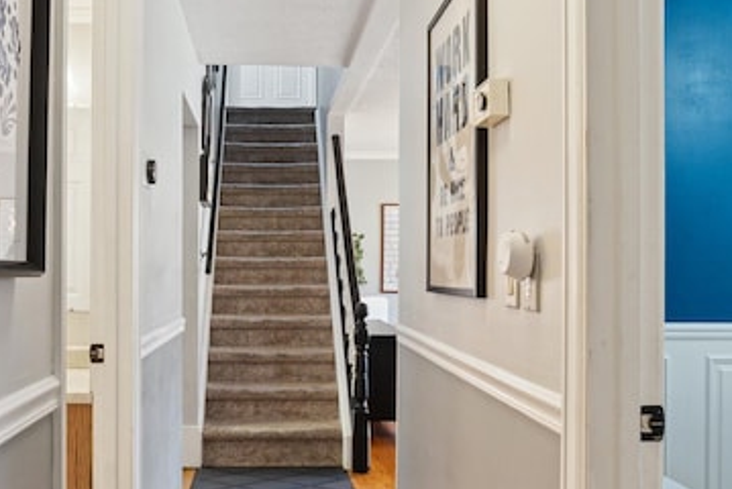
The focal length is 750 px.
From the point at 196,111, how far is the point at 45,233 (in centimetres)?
329

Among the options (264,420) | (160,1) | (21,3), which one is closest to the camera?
(21,3)

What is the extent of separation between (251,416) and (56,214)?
11.3 ft

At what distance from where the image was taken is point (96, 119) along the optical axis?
6.95 feet

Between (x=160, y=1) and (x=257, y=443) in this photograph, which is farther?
(x=257, y=443)

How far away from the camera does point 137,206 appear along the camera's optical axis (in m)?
2.21

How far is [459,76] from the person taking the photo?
1947mm

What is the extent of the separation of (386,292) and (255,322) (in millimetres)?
4455

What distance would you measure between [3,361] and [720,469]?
2.65 m

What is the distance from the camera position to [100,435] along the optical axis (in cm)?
210

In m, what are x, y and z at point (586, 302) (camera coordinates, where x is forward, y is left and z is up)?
(1.26, -0.35, -0.09)

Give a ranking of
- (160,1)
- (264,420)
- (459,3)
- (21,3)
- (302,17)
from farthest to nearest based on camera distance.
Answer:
(264,420) > (302,17) > (160,1) > (459,3) > (21,3)

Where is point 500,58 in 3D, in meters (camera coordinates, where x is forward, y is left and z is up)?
(1.69, -0.28, 0.40)

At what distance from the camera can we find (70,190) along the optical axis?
3019 millimetres

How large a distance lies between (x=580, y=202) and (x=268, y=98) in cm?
684

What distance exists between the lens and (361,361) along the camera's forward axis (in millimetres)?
4429

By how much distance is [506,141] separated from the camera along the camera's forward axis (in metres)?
1.66

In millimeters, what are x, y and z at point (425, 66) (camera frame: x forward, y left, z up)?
(2393, -174, 552)

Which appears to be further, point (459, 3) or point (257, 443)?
point (257, 443)

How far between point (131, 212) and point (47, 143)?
91 centimetres

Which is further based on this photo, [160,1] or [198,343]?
[198,343]

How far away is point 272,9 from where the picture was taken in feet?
12.1

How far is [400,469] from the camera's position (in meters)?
2.75
